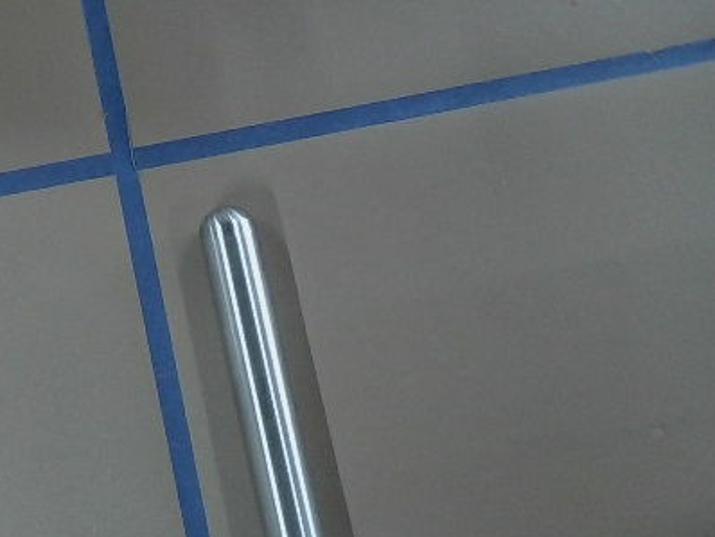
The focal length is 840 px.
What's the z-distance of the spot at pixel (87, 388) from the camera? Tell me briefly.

About 13.5 in.

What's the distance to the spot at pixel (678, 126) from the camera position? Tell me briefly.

15.0 in.

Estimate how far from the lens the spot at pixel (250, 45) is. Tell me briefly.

Estimated at 14.1 in.

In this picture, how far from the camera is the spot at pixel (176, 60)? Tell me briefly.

13.9 in from the camera.

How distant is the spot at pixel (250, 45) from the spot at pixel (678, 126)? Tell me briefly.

Somewhere around 7.5 in.

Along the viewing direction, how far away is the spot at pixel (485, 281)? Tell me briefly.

Depth: 14.5 in.

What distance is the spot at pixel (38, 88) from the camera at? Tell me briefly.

Looks like 13.6 in.

